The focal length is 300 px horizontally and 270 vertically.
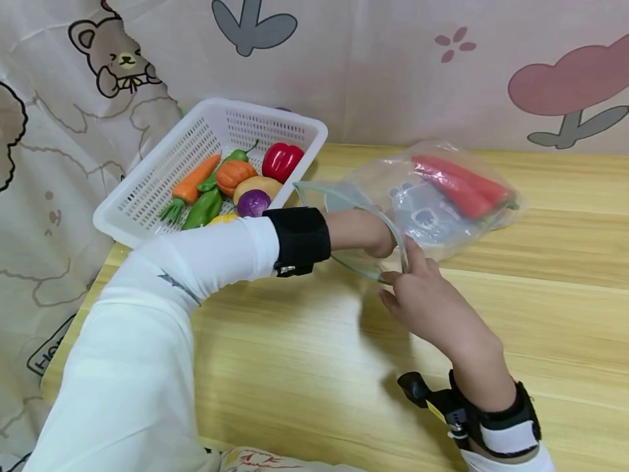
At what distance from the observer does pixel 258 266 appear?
0.882 feet

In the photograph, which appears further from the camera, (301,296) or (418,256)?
(301,296)

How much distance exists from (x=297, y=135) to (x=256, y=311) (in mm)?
351

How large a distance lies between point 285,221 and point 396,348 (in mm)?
283

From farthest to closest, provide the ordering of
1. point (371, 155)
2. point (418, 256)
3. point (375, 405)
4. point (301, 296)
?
point (371, 155)
point (301, 296)
point (375, 405)
point (418, 256)

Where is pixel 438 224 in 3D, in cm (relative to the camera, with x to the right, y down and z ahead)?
(20.4, -2.0, 52.5)

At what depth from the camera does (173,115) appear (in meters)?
0.61

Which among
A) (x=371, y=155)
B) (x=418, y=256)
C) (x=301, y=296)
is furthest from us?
(x=371, y=155)

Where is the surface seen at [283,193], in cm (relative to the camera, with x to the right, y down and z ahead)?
(-4.7, -7.0, 44.3)

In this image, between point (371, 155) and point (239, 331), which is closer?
point (239, 331)

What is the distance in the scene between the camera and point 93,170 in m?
0.46

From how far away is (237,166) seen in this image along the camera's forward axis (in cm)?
50.7

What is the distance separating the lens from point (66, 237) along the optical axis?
42.7 cm

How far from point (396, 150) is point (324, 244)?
1.316 feet

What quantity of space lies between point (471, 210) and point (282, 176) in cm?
30.9

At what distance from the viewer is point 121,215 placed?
46.1 cm

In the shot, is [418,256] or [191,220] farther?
[191,220]

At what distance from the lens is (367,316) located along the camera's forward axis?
1.481 feet

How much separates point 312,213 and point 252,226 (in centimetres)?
6.4

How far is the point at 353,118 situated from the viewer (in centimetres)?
54.6

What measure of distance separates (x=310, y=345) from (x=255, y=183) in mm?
297

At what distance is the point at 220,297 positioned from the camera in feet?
1.53

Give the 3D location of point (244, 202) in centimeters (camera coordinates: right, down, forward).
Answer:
(-10.4, -5.6, 43.8)
